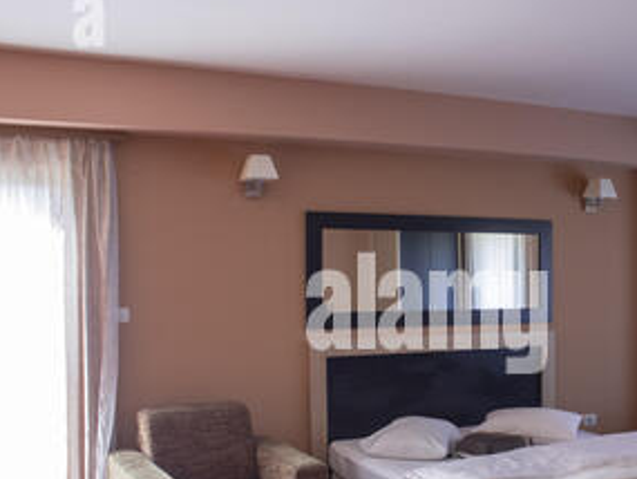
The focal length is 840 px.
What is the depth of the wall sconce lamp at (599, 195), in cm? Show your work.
Opposite edges: (581, 195), (618, 195)
Real span ≈ 24.9 cm
Apparent span = 618 - 581 = 37 px
Distance from the camera = focal length * real span / apparent span = 840 * 24.9 / 37 = 565.3 cm
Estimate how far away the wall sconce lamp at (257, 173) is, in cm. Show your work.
Opposite edges: (258, 153), (258, 197)
Real span ≈ 23.4 cm
Apparent span = 197 - 153 = 44 px
Distance from the camera = focal length * real span / apparent span = 840 * 23.4 / 44 = 446.7 cm
